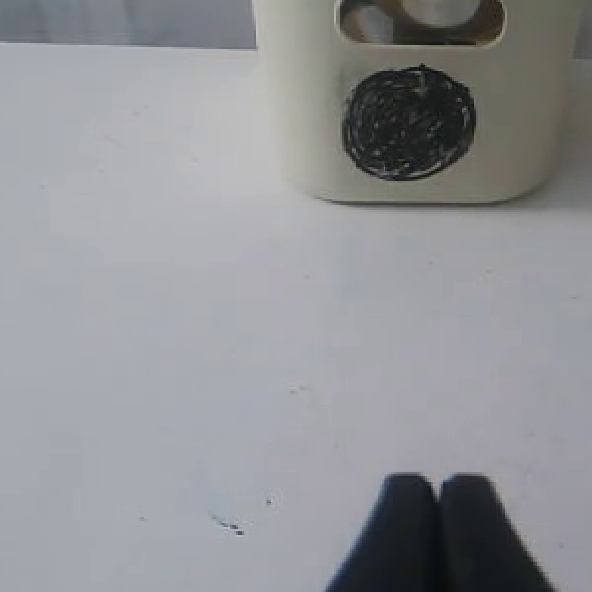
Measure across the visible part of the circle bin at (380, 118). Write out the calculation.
Actual size ≈ 15.5 cm
Opposite edges: (256, 30), (577, 30)
Apparent size = 577 − 256 = 321 px
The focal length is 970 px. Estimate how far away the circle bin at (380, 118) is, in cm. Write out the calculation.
Distance = focal length × actual size ÷ apparent size = 970 × 15.5 ÷ 321 = 46.8 cm
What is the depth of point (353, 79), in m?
0.465
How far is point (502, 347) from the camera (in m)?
0.420
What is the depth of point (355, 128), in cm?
48.1
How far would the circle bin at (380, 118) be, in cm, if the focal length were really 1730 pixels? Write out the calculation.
Distance = focal length × actual size ÷ apparent size = 1730 × 15.5 ÷ 321 = 83.5 cm
